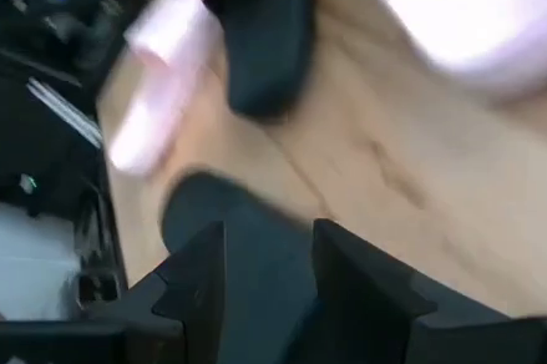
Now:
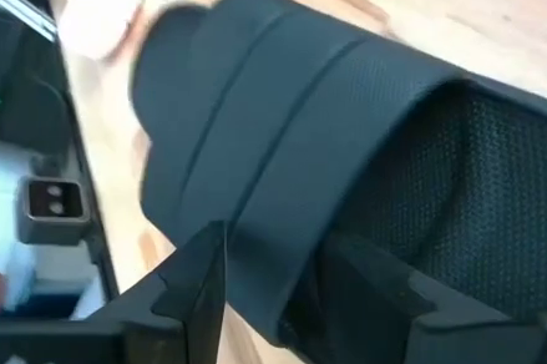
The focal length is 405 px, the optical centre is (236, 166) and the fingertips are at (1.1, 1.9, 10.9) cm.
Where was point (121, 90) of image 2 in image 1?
[154, 205]
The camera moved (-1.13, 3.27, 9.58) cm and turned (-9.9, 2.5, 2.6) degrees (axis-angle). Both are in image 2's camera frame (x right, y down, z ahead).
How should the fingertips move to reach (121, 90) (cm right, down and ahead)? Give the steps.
Same point in image 1: (154, 205)
Lens distortion: small
Without the rotation = (154, 205) rotated by (9.9, -2.5, -2.6) degrees = (136, 139)
Parallax in y = 139 - 90 = 49 px
Pixels from centre = 139 - 166 = -27 px
Depth = (focal length * move down - pixels from centre * move ahead) / parallax = (405 * 3.27 - (-27) * 9.58) / 49 = (1324.35 - (-258.66)) / 49 = 1583.01 / 49 = 32.3 cm
Right of the camera = (x - centre x) * depth / focal length = (121 - 236) * 32.3 / 405 = -9.2 cm
Down from the camera = (y - centre y) * depth / focal length = (90 - 166) * 32.3 / 405 = -6.1 cm
From the fingertips = (right, down, depth) - fingertips = (-9.2, -6.1, 32.3) - (1.1, 1.9, 10.9) = (-10.3, -8.0, 21.4) cm
Between the fingers? no
